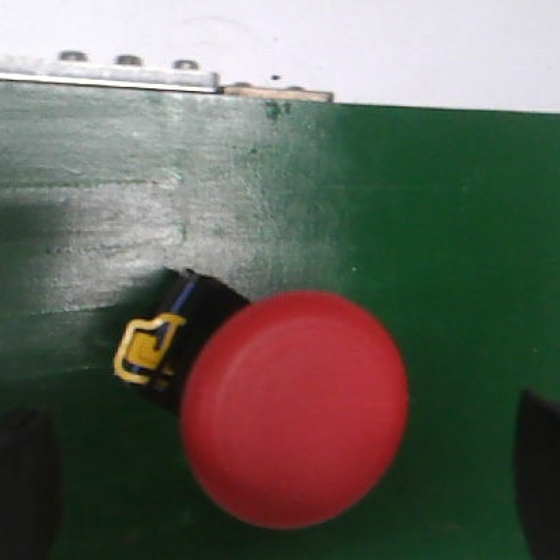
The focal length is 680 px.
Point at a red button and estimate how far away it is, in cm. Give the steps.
Position in the image: (293, 412)
Opposite edges: (209, 494), (380, 323)
Size in the image = sqrt((380 - 209)**2 + (494 - 323)**2) = 242 px
True size ~ 4.9 cm
Distance = focal length * true size / size in the image = 680 * 4.9 / 242 = 13.8 cm
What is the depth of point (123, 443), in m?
0.175
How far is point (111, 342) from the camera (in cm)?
17.3
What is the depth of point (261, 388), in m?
0.130
